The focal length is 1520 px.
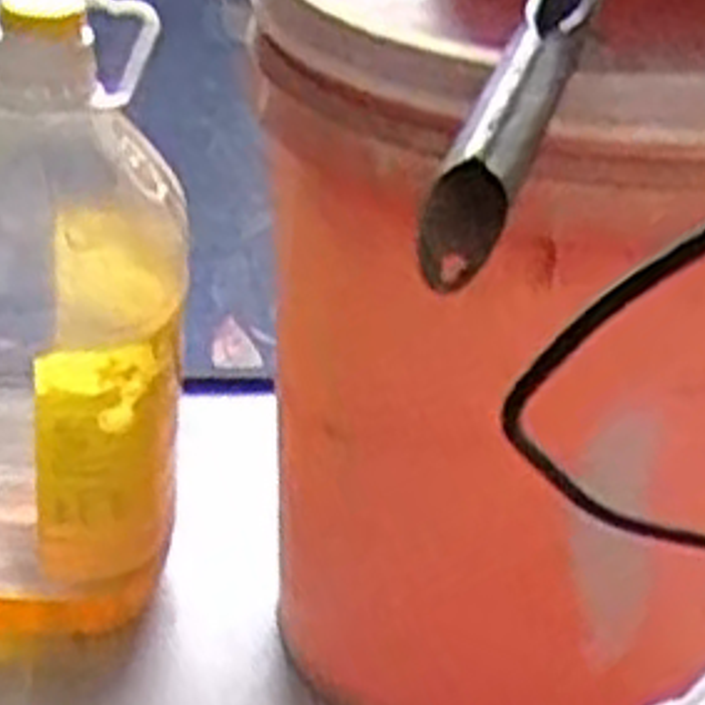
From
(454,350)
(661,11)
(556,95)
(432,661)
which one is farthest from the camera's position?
(432,661)

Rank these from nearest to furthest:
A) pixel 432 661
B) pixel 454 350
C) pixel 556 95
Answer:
pixel 556 95 < pixel 454 350 < pixel 432 661

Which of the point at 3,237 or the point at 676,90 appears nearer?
the point at 676,90

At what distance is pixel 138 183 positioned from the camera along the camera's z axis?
0.765 meters

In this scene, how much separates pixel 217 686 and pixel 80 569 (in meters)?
0.105

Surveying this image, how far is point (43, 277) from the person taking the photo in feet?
2.828

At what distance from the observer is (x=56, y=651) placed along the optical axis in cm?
82.5

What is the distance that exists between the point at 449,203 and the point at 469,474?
26.4cm

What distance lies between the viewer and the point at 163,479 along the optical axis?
0.814 metres

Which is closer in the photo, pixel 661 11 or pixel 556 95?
pixel 556 95

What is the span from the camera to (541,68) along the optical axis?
54.2 centimetres

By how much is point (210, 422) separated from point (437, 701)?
0.302 m

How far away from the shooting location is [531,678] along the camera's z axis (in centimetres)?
76.2

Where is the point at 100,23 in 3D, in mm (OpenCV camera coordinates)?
(-120, -157, 726)

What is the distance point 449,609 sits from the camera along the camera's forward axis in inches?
30.07

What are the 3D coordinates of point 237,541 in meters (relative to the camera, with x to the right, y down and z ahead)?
(-0.079, 0.130, 1.043)

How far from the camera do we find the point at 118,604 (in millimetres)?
831

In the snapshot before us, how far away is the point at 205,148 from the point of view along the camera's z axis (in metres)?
1.431

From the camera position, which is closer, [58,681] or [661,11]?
[661,11]

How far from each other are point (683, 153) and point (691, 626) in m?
0.266

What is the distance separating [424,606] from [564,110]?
30.9cm

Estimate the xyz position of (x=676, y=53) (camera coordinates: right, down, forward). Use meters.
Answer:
(0.128, -0.119, 0.634)

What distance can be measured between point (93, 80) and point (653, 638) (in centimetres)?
38.1
